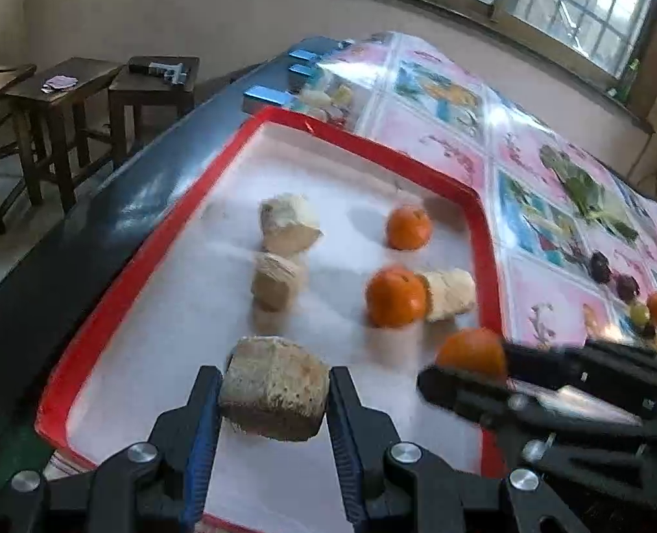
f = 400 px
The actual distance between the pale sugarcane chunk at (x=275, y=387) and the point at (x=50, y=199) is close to 1.515 m.
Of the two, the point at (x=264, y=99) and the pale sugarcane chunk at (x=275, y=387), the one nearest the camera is the pale sugarcane chunk at (x=275, y=387).
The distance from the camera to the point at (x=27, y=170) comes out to 1.071 m.
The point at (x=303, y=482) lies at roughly 0.161 m from the camera.
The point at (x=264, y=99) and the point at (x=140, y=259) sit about 0.222 m from each other.
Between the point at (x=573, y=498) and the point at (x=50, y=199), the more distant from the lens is the point at (x=50, y=199).
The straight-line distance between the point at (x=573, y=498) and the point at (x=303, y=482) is 0.119 m.
